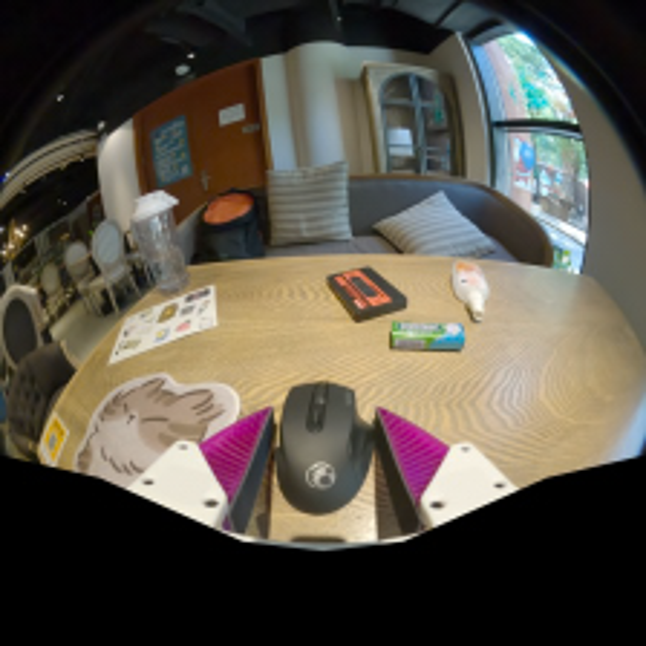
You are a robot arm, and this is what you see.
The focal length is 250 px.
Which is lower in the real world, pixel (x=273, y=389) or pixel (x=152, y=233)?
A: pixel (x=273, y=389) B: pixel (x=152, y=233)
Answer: A
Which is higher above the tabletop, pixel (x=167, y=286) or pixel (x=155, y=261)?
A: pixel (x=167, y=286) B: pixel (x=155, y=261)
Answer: B
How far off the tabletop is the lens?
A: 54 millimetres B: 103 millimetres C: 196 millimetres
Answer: C
